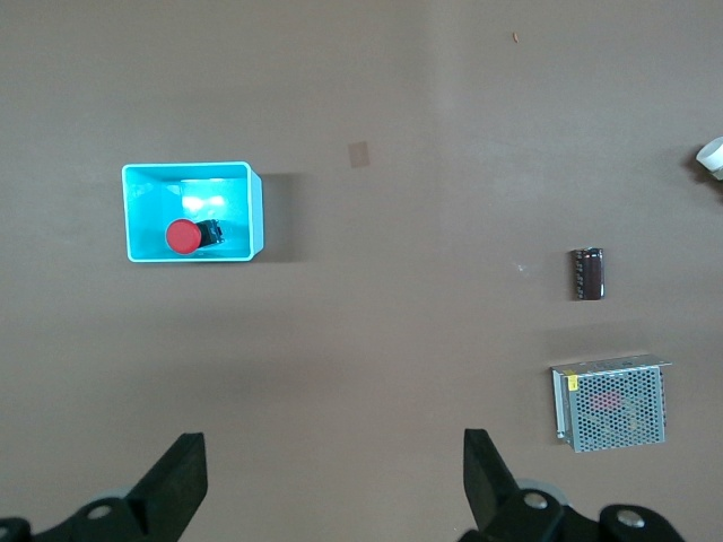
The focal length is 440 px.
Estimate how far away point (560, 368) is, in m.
0.549
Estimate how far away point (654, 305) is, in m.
0.547
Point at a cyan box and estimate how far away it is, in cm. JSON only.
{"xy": [164, 194], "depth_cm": 54.6}
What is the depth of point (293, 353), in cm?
56.9
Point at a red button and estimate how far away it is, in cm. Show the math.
Pixel: (182, 234)
Endpoints: (166, 236), (200, 236)
Size in the image = 200 - 166 = 34 px
True size ≈ 3.6 cm
Depth = focal length · true size / size in the image = 440 · 3.6 / 34 = 46.6 cm
